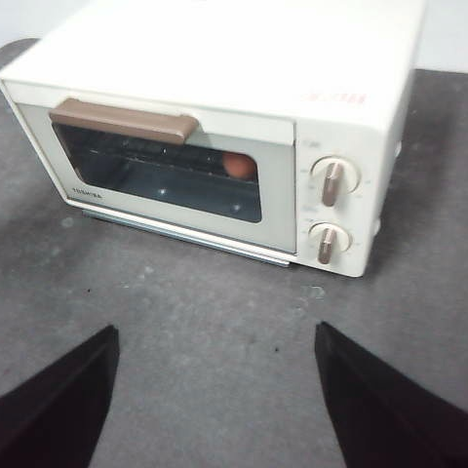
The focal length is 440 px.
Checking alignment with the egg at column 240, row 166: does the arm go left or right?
Right

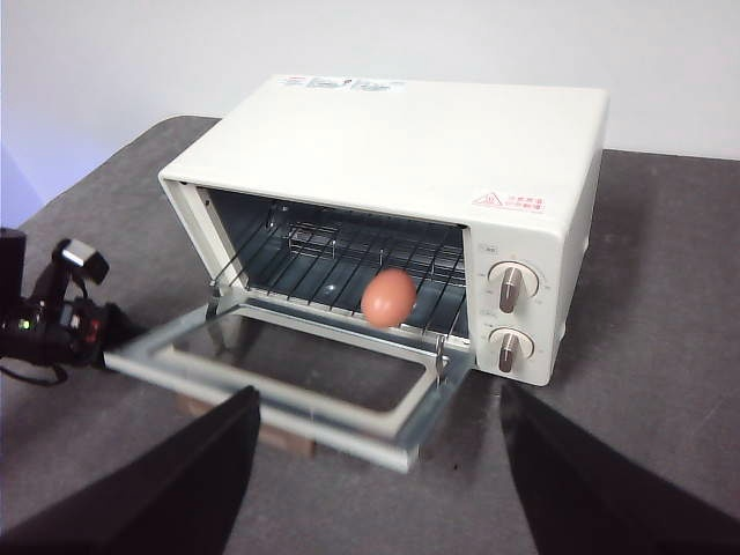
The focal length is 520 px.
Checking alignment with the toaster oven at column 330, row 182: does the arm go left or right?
Left

